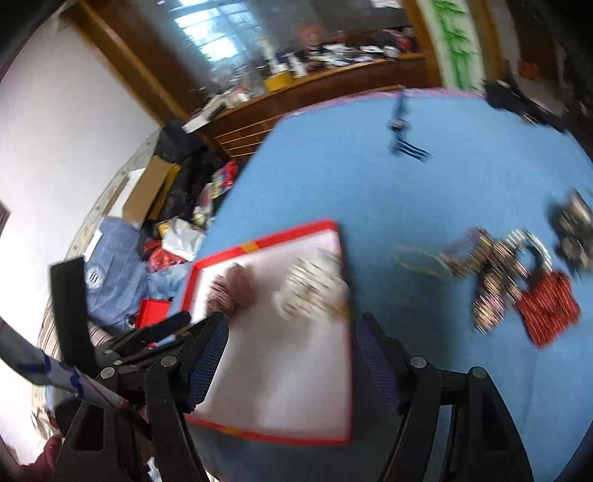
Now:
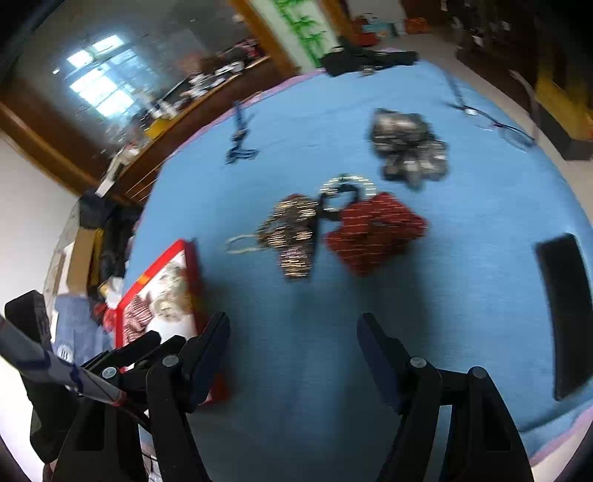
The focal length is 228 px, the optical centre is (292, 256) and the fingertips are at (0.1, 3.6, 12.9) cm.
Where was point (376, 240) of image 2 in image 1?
[557, 321]
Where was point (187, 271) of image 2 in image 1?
[342, 269]
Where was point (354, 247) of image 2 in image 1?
[543, 320]
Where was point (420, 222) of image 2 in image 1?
[579, 315]
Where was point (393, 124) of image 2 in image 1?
[579, 209]
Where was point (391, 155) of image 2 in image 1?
[571, 238]
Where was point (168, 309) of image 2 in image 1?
[305, 309]
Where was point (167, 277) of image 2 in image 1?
[310, 267]
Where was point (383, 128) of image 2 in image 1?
[574, 208]
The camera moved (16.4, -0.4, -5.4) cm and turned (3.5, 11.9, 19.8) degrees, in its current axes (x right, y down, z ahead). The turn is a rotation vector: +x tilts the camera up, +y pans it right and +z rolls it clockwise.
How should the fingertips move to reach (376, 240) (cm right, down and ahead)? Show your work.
In image 1: (557, 321)
Lens distortion: too large to triangulate
Depth ~ 19.9 cm
Right of the camera ~ 7.7 cm
Down from the camera ~ -1.4 cm
Offset = (right, down, depth) - fingertips = (7.7, -1.4, 19.9) - (0.1, 3.6, 12.9) = (7.6, -5.0, 7.0) cm
Would closing now pinch that exact spot? no
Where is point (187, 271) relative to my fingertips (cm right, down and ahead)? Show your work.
In image 1: (342, 269)
Lens distortion: too large to triangulate
Depth ~ 31.0 cm
Right of the camera ~ -15.5 cm
Down from the camera ~ 2.3 cm
Offset = (right, down, depth) - fingertips = (-15.5, 2.3, 31.0) - (0.1, 3.6, 12.9) = (-15.6, -1.3, 18.1) cm
Would closing now pinch that exact spot? no
